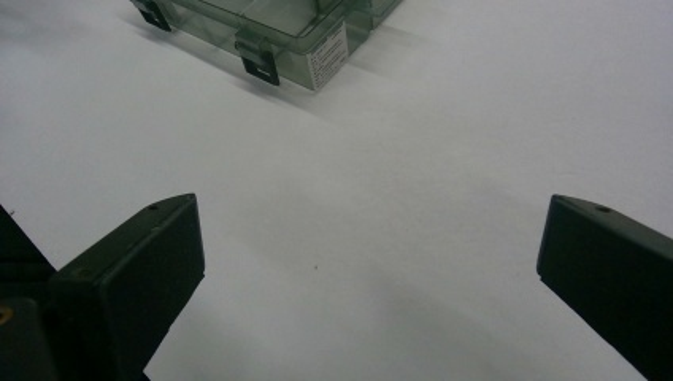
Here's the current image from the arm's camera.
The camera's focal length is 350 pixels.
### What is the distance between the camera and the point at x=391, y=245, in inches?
It's roughly 6.6 in from the lens.

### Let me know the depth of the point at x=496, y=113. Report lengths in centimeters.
About 19.4 cm from the camera.

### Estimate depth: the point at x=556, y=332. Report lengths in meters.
Somewhere near 0.140 m.

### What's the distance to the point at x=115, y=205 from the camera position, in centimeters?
It's about 20.0 cm away.

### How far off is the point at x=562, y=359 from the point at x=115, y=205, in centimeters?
I get 23.5 cm.

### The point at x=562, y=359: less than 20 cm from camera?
Yes.

